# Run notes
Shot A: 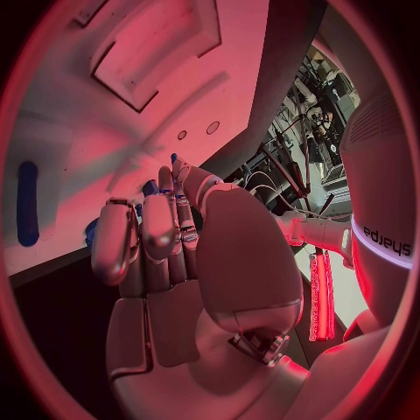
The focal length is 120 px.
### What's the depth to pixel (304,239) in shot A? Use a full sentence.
Along the camera's viewing axis, pixel (304,239) in shot A is 376 mm out.

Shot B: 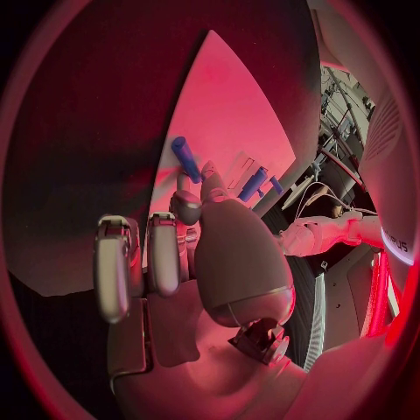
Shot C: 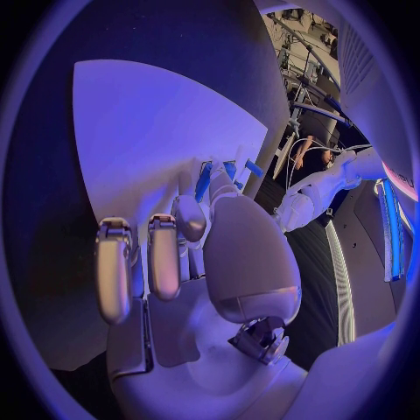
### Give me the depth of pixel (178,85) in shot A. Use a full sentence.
The distance from the camera to pixel (178,85) in shot A is 77 mm.

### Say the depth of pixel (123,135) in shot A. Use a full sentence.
From where the picture was taken, pixel (123,135) in shot A is about 83 mm away.

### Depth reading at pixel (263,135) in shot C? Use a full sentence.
Looking through the camera, pixel (263,135) in shot C is about 284 mm away.

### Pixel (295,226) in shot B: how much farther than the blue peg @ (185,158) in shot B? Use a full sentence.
The extra depth of pixel (295,226) in shot B over the blue peg @ (185,158) in shot B is 224 mm.

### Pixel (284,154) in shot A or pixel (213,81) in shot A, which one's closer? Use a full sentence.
Weighing pixel (213,81) in shot A against pixel (284,154) in shot A for camera distance, the nearer is pixel (213,81) in shot A.

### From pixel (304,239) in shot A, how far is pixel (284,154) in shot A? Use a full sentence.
The distance from pixel (304,239) in shot A to pixel (284,154) in shot A is 501 mm.

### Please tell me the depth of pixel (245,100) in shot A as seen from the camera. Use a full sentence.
The camera is separated from pixel (245,100) in shot A by 146 mm.

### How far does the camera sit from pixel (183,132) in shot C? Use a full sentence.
The depth of pixel (183,132) in shot C is 107 mm.

